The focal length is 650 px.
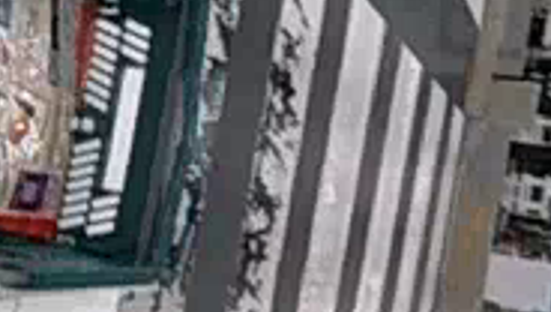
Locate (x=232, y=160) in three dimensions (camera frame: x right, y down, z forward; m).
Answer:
(-0.166, 0.017, 2.383)

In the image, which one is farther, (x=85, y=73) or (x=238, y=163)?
(x=238, y=163)

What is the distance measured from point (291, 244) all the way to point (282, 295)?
236 millimetres

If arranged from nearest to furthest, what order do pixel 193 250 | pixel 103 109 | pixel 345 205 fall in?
pixel 103 109, pixel 193 250, pixel 345 205

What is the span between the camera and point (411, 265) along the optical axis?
5187mm

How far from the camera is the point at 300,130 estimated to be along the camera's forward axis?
2.91 m

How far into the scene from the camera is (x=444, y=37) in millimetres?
5063

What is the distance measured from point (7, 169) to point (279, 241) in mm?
2524

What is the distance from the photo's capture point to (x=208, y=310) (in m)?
2.36

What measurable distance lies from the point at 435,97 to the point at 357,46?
6.044 feet

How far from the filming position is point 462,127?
621.1 cm

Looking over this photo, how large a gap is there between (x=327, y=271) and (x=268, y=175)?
3.350 feet

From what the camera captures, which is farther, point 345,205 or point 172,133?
point 345,205

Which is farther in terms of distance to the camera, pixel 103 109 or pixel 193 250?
pixel 193 250

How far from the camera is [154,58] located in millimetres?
441

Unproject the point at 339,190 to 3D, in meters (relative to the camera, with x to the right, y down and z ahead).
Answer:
(0.323, 0.183, 3.459)

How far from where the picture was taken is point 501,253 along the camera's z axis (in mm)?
8381

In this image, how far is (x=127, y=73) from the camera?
0.48 metres

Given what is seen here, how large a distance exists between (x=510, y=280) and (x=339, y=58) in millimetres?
6060

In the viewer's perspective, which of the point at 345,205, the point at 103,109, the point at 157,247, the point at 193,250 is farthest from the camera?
the point at 345,205

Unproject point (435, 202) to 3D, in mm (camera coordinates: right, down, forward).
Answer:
(1311, 393, 5606)

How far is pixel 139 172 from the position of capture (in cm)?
42.5

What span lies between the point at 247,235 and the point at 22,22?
2.21 metres
